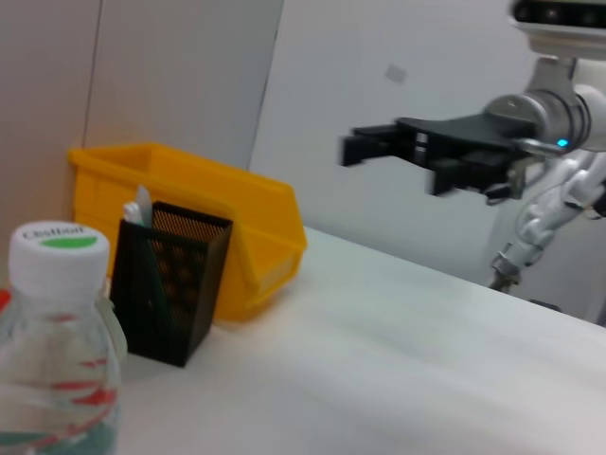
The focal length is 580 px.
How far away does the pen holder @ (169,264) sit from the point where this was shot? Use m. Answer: 0.44m from the camera.
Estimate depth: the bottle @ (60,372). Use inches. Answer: Close to 8in.
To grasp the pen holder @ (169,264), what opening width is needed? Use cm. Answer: That'd be about 9cm.
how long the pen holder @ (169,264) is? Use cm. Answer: I'd put the pen holder @ (169,264) at 13cm.
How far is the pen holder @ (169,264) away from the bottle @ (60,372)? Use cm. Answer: Approximately 24cm.
